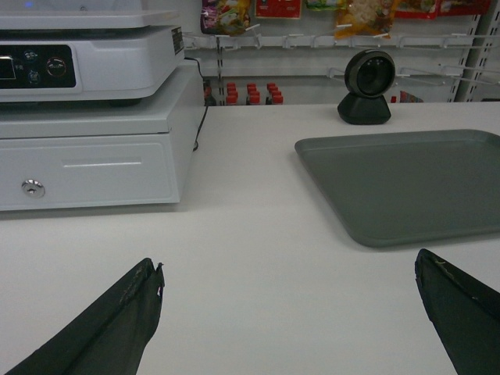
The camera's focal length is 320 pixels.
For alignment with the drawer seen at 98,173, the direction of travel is left.
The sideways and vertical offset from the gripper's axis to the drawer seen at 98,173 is 171mm to the left and 78mm down.
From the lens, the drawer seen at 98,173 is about 327mm away.
